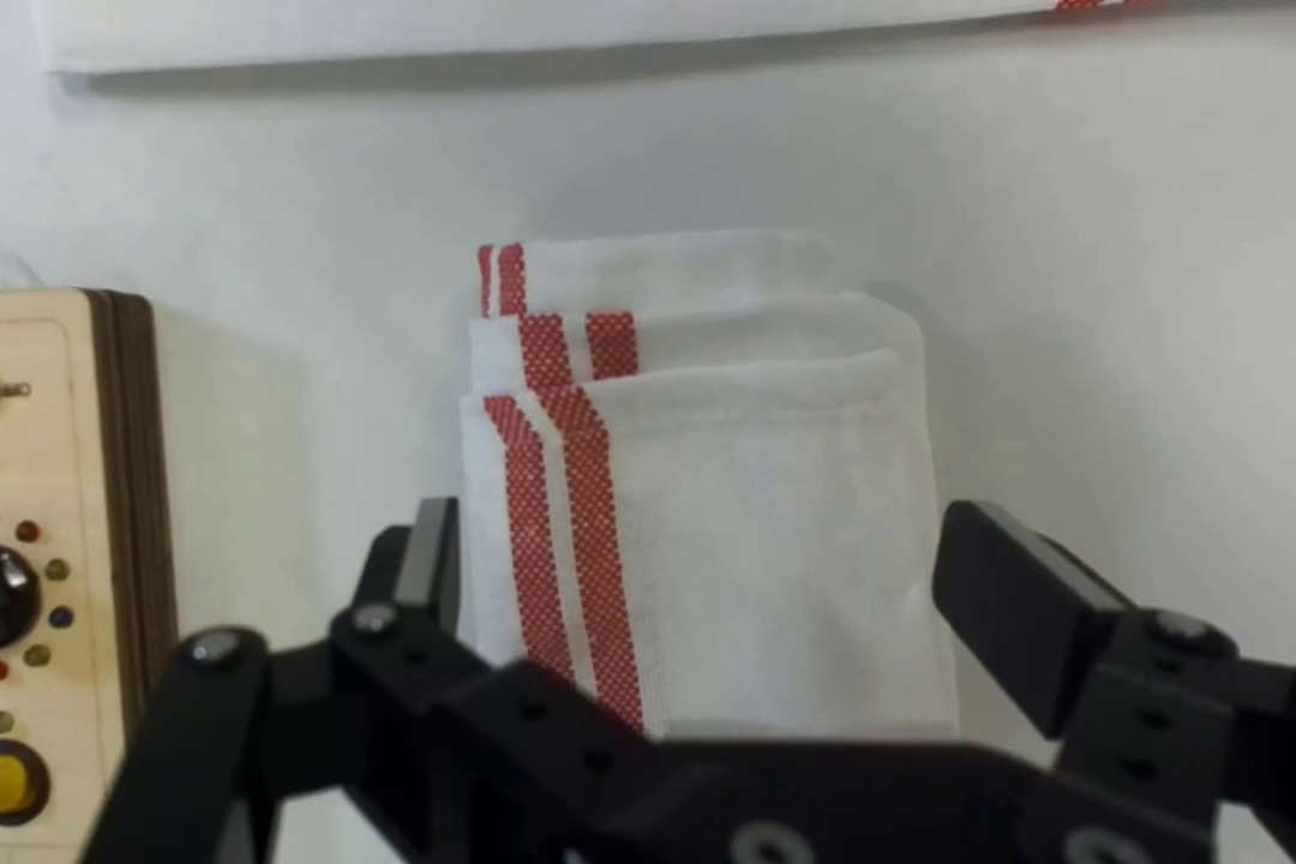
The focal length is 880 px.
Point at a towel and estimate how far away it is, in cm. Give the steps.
Location: (756, 480)
Opposite edges: (462, 486), (935, 483)
Size in the image = sqrt((935 - 462)**2 + (486 - 483)**2) = 473 px
Actual size ~ 11.0 cm
Distance from the camera = focal length * actual size / size in the image = 880 * 11.0 / 473 = 20.5 cm
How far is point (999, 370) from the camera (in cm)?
22.1
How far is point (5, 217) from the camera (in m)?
0.245
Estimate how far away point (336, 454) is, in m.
0.242
